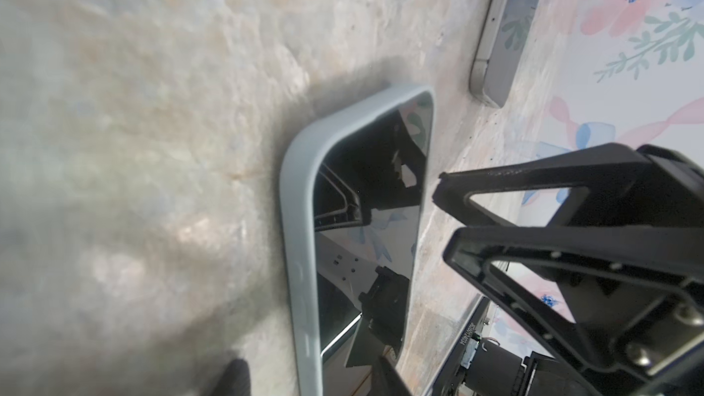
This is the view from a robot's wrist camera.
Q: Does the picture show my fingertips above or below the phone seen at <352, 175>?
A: below
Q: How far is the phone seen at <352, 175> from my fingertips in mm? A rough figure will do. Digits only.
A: 55
